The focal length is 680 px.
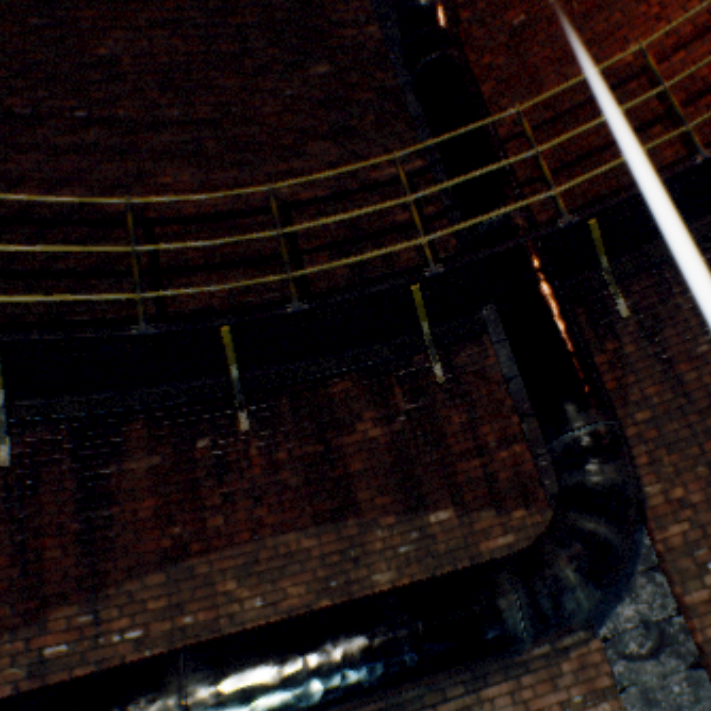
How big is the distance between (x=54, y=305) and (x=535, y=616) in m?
5.06

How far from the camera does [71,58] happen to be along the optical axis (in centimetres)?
734

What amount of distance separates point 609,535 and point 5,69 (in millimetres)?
6933

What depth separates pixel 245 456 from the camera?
6353 millimetres

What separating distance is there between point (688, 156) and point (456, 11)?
2.99 metres

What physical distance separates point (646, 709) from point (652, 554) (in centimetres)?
114

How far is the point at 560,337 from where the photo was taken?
514 centimetres

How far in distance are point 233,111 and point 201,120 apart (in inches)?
13.4

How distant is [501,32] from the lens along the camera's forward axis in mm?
7182

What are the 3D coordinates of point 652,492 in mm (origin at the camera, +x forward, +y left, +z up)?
(5521, -2568, -1184)

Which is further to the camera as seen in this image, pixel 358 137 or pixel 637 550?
pixel 358 137

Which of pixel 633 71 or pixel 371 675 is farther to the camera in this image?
pixel 633 71

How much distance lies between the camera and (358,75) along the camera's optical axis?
7.54 metres

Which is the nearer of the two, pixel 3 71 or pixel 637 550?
pixel 637 550

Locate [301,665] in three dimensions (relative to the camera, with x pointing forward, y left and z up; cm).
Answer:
(402, 28, -179)

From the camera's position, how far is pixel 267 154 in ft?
24.7

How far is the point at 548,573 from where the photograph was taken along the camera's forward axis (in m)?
4.31

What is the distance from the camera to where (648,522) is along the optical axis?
546cm

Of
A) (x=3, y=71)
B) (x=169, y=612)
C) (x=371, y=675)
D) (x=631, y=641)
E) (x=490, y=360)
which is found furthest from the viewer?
(x=3, y=71)

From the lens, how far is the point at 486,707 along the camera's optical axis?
5.29 metres

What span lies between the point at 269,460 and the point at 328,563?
107 centimetres

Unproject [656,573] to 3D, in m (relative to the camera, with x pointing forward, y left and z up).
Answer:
(5.13, -2.42, -1.75)

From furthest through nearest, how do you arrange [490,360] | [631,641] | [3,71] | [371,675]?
[3,71], [490,360], [631,641], [371,675]
